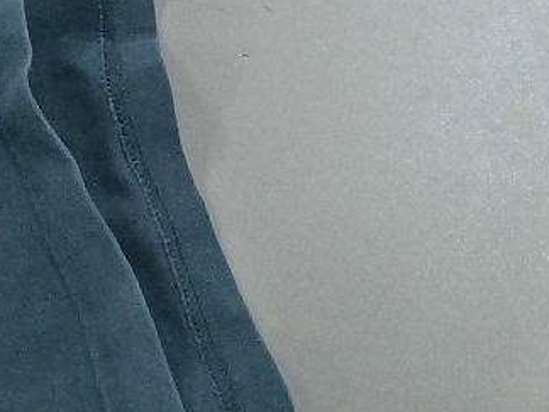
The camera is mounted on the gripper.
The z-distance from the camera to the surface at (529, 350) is 26.2 centimetres.
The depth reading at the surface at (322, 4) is 29.6 centimetres.
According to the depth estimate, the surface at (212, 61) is 28.8 centimetres from the camera.
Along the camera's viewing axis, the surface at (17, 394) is 24.4 centimetres out.
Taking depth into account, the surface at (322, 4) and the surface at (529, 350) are 14.3 centimetres apart.
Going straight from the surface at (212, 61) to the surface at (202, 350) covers 10.5 centimetres.
